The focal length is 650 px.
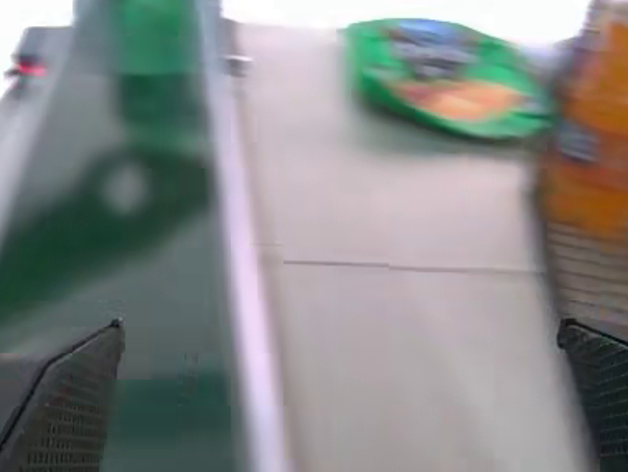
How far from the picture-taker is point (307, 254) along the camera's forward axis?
1.125ft

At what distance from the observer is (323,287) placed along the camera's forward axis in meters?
0.324

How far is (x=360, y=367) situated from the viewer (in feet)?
0.928

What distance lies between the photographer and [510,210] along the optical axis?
39.4cm

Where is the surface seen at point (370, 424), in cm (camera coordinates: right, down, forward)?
(2.2, 7.5, 25.7)

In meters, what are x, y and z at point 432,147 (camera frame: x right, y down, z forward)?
(0.079, -0.058, 0.445)

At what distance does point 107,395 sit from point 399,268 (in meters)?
0.257

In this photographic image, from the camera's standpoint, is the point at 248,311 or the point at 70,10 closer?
the point at 248,311

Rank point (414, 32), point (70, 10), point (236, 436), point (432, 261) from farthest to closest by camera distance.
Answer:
point (414, 32)
point (70, 10)
point (432, 261)
point (236, 436)

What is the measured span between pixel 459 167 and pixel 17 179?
27.2cm

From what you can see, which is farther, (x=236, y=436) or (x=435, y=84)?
(x=435, y=84)

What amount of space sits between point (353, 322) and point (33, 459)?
24.3cm

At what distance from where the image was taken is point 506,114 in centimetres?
46.8

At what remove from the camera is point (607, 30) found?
1.083 feet

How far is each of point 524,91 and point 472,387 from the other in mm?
286

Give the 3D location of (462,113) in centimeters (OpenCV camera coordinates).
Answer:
(10.3, -8.5, 46.7)

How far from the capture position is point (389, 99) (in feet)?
1.518

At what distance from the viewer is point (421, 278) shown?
0.335 m

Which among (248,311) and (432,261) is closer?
(248,311)

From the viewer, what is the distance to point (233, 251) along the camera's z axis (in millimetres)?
232

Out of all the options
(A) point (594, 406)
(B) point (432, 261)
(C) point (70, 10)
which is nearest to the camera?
(A) point (594, 406)

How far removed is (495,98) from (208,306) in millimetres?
345
